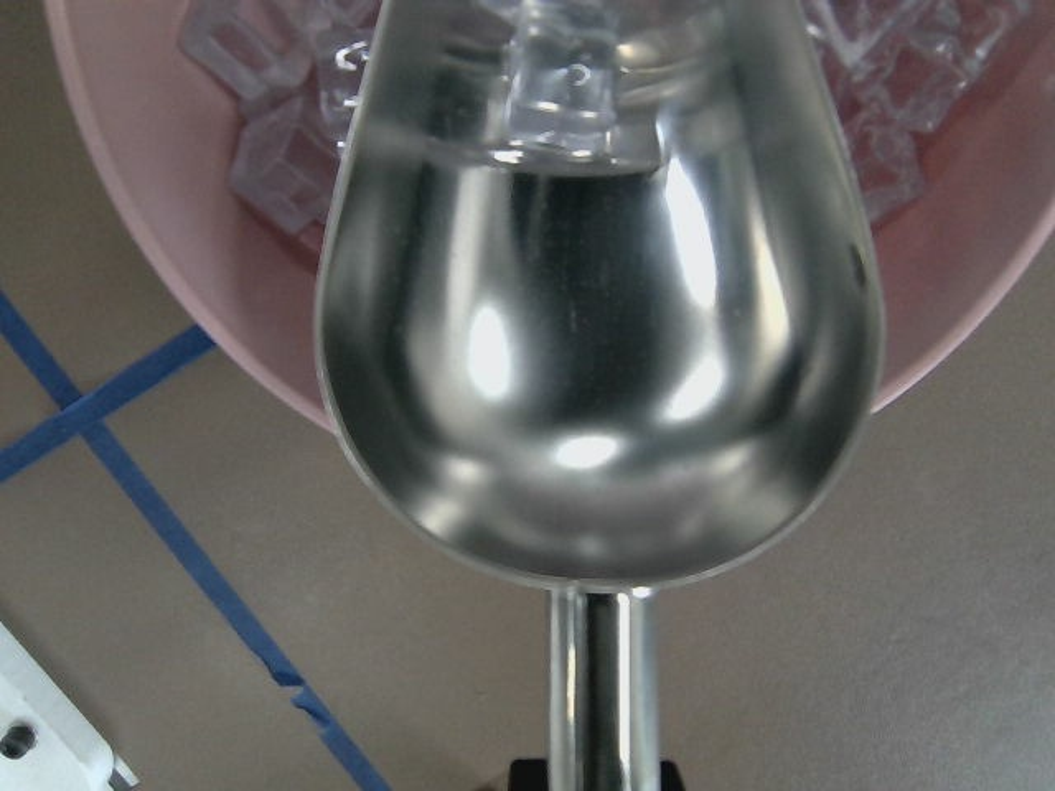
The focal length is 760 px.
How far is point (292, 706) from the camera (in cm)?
29.5
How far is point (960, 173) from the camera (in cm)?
16.7
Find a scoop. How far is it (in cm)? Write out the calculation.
Position in the image: (599, 317)
Opposite edges: (325, 395), (871, 395)
Size in the image = 871 - 325 = 546 px
True size ≈ 9.8 cm
Depth = focal length · true size / size in the image = 760 · 9.8 / 546 = 13.6 cm
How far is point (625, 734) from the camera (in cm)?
11.7
